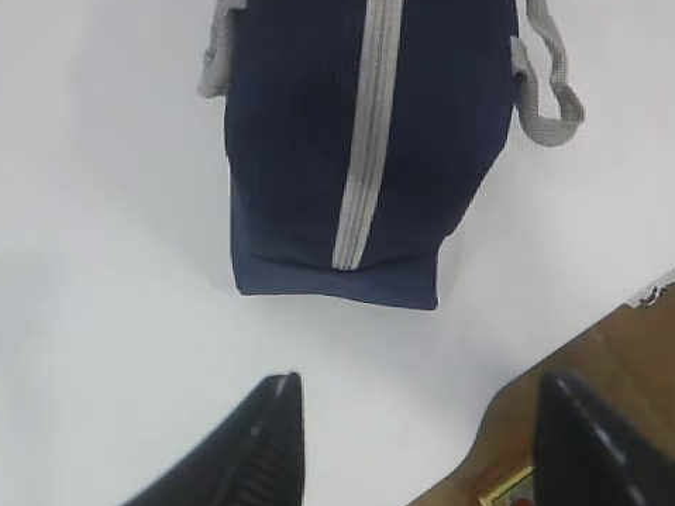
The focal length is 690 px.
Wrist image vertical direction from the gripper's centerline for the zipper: up
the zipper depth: 0.272 m
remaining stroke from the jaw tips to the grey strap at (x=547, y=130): 0.280 m
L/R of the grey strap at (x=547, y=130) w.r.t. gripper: right
